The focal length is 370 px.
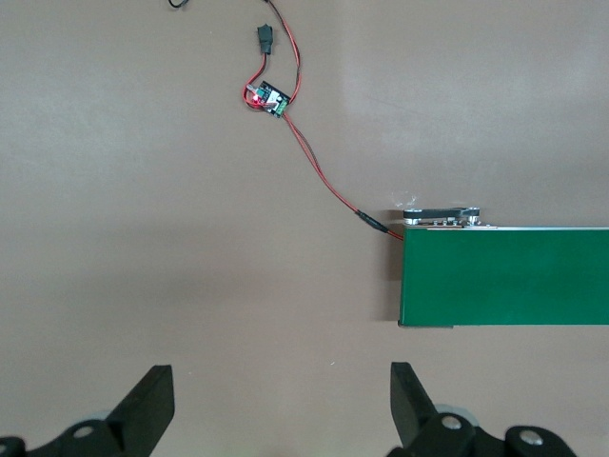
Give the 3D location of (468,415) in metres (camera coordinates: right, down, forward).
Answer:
(0.292, 0.332, 0.664)

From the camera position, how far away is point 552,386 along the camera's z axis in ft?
2.145

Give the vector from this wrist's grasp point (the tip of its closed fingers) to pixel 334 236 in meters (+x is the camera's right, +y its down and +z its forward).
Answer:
(0.054, -0.056, 0.437)

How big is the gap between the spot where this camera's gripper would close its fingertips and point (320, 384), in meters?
0.528

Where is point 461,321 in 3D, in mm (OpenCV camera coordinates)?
(231, 133, 553)

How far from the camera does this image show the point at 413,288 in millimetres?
548

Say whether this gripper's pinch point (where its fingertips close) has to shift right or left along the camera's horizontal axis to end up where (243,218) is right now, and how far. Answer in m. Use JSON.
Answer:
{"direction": "left", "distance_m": 0.093}

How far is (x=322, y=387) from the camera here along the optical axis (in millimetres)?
650

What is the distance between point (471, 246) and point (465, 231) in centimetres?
2.3

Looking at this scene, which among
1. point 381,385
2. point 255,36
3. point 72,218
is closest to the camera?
point 255,36

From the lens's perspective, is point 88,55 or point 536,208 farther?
point 536,208

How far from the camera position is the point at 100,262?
0.606 metres

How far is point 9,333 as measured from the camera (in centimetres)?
62.7

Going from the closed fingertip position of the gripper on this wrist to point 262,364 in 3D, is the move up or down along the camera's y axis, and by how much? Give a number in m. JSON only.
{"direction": "down", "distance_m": 0.167}

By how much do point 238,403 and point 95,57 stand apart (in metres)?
0.609

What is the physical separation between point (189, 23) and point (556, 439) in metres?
0.622

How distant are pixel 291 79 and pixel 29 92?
0.400 m

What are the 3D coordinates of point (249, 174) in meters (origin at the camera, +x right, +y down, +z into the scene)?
(-0.091, -0.091, 0.582)

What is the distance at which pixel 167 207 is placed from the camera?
0.590 meters

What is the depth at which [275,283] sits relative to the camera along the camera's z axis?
24.21 inches

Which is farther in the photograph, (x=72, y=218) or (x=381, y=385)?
(x=381, y=385)

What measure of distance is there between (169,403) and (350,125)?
498mm

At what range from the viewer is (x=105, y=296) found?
0.617 meters

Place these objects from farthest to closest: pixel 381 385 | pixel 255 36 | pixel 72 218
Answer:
pixel 381 385, pixel 72 218, pixel 255 36

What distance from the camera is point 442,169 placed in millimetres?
583

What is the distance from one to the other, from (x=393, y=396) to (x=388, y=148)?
1.586 feet
